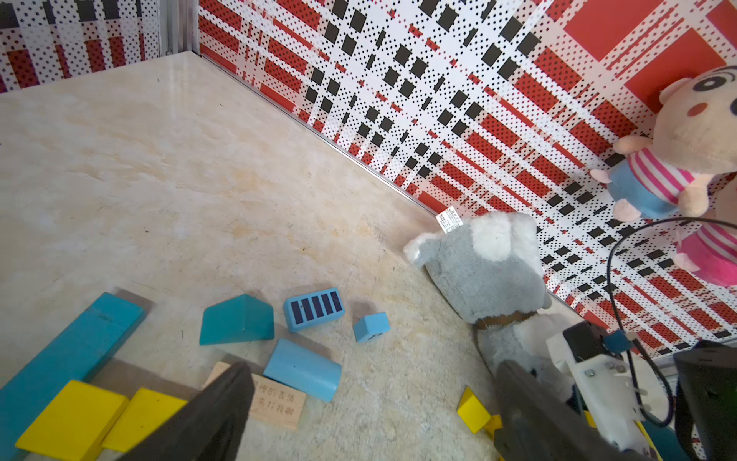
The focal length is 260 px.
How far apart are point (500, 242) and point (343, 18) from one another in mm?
378

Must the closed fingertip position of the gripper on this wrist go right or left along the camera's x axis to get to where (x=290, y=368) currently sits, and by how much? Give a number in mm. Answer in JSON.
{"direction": "left", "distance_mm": 66}

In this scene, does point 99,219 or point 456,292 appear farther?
point 456,292

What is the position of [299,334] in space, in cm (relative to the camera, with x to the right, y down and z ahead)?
(-7.1, 9.8, 25.5)

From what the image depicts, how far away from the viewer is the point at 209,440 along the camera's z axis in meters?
0.073

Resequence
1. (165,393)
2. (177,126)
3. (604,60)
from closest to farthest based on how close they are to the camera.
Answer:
(165,393), (177,126), (604,60)

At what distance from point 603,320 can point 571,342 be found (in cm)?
52.7

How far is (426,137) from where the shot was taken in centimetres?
47.7

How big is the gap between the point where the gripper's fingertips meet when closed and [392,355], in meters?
0.214

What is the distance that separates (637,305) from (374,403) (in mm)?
672

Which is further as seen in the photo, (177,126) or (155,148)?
(177,126)

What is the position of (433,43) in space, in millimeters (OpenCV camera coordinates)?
(90, -256, 382)

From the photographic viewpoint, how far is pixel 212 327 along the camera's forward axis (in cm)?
21.5

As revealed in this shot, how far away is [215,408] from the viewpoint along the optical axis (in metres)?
0.075

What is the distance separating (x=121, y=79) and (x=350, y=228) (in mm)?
336

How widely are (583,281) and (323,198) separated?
1.987 feet

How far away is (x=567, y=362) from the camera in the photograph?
9.53 inches

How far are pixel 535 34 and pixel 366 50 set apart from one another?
0.778 feet

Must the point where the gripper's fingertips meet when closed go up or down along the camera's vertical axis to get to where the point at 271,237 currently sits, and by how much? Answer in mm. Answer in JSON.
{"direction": "up", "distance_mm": 40}

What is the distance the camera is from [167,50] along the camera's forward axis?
43.1cm

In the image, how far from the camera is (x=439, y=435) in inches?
10.46

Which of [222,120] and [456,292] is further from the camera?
[222,120]

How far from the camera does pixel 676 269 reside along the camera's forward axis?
508 millimetres

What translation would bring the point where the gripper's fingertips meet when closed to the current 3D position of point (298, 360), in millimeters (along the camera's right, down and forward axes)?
(-61, 53, 120)

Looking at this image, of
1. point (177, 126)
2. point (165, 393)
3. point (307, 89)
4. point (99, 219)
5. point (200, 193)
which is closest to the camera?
point (165, 393)

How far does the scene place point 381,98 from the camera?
0.450m

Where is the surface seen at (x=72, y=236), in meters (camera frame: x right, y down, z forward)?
(-0.246, 0.006, 0.211)
